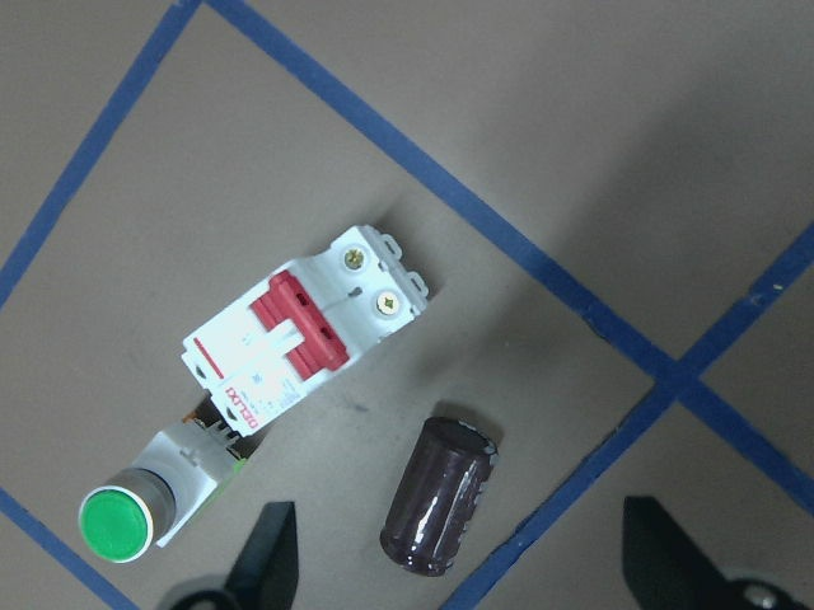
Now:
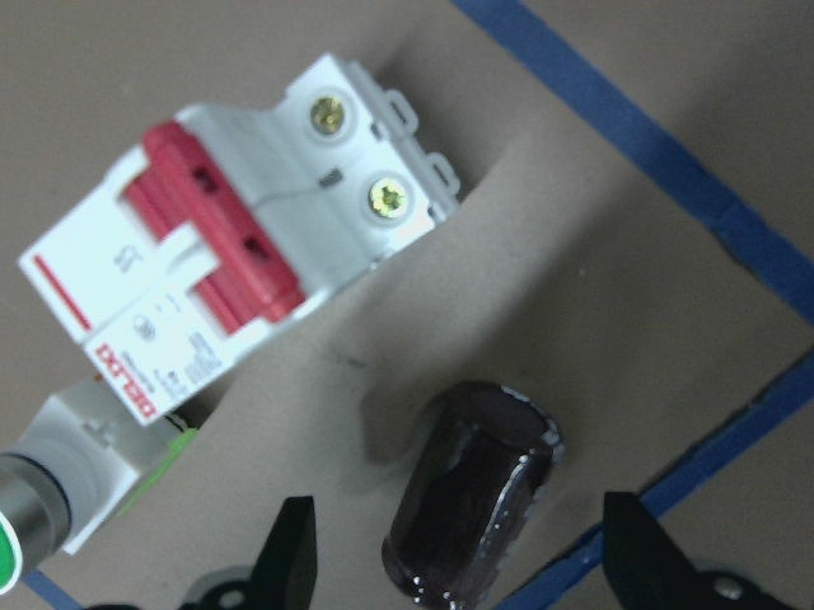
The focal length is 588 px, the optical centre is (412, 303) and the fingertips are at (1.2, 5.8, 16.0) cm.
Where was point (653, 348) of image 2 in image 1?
[552, 393]
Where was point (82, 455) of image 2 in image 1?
[178, 471]
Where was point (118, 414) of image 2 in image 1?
[201, 445]
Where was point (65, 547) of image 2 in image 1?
[160, 539]
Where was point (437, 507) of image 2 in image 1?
[419, 497]
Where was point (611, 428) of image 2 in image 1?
[530, 448]
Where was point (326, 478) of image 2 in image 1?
[338, 491]
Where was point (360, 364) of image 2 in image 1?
[364, 409]
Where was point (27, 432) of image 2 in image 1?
[139, 457]
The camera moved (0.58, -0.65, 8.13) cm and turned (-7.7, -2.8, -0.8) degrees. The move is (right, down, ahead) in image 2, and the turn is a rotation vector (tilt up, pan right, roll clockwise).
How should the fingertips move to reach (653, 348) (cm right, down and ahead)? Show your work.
Same point in image 1: (552, 393)
Lens distortion: small
Corrected for the turn = (552, 393) rotated by (7.7, 2.8, 0.8) degrees = (580, 316)
Shift in x = 580 - 653 = -73 px
Pixels from centre = 580 - 412 = 168 px
Depth = (focal length × move right - pixels from centre × move ahead) / shift = (588 × 0.58 - 168 × 8.13) / (-73) = (341.04 - 1365.84) / (-73) = -1024.8 / (-73) = 14.0 cm
Right of the camera = (x - centre x) × depth / focal length = (653 - 412) × 14.0 / 588 = 5.7 cm
Down from the camera = (y - centre y) × depth / focal length = (348 - 303) × 14.0 / 588 = 1.1 cm
From the fingertips = (right, down, depth) - fingertips = (5.7, 1.1, 14.0) - (1.2, 5.8, 16.0) = (4.5, -4.7, -2.0) cm
Between the fingers? no
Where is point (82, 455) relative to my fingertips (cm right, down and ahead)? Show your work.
Same point in image 1: (178, 471)
Lens distortion: small
Corrected for the turn = (178, 471) rotated by (7.7, 2.8, 0.8) degrees = (215, 383)
Shift in x = 215 - 82 = 133 px
Pixels from centre = 215 - 412 = -197 px
Depth = (focal length × move right - pixels from centre × move ahead) / shift = (588 × 0.58 - (-197) × 8.13) / 133 = (341.04 - (-1601.61)) / 133 = 1942.65 / 133 = 14.6 cm
Right of the camera = (x - centre x) × depth / focal length = (82 - 412) × 14.6 / 588 = -8.2 cm
Down from the camera = (y - centre y) × depth / focal length = (455 - 303) × 14.6 / 588 = 3.8 cm
From the fingertips = (right, down, depth) - fingertips = (-8.2, 3.8, 14.6) - (1.2, 5.8, 16.0) = (-9.4, -2.0, -1.4) cm
Between the fingers? no
